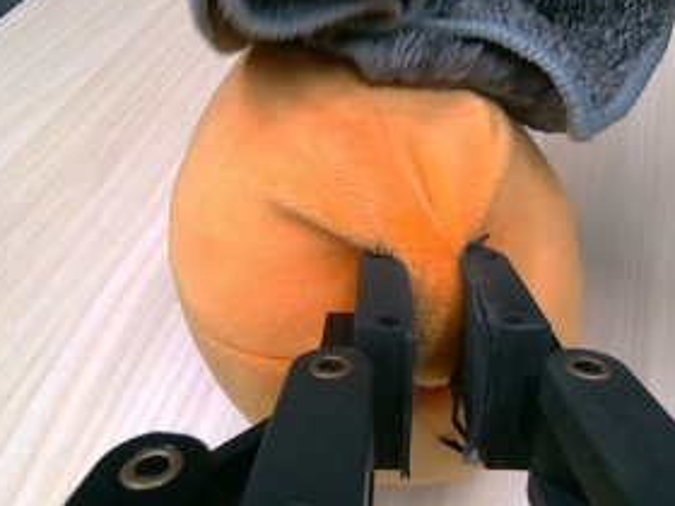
**Is the spot at pixel (179, 386) farther from the camera than the spot at pixel (239, 319)?**
Yes.

**Pick the nearer of the spot at pixel (654, 321) and the spot at pixel (292, 56). Answer in a sentence.**
The spot at pixel (292, 56) is the nearer one.

**Work out how far the spot at pixel (357, 244) is from the camera's viewpoint. Give it in cm. Tell me briefly.**
Around 9.9 cm.

**Compute the depth of the spot at pixel (285, 239) in camera coordinates. Give it in cm. Tell me briefly.**
About 9.8 cm from the camera.

**Say whether the spot at pixel (459, 80) is located less than 7 cm from the camera that shot this.**
No.

**Measure how far the spot at pixel (179, 386) and the spot at pixel (292, 56) are from each other. Give it in cm. Tell me briefly.**
Just about 14.8 cm.

